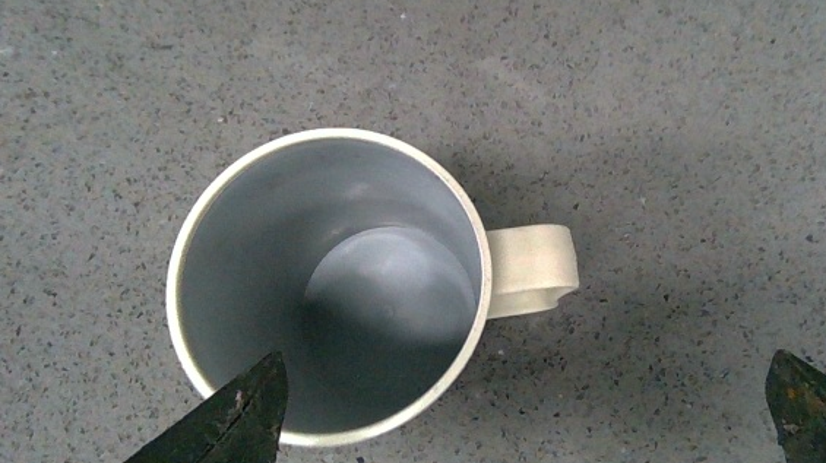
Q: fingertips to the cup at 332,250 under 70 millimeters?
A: No.
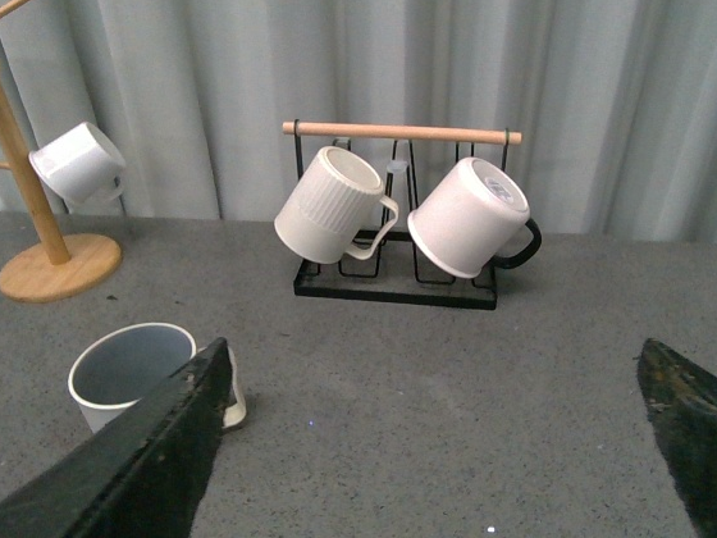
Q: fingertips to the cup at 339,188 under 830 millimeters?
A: Yes.
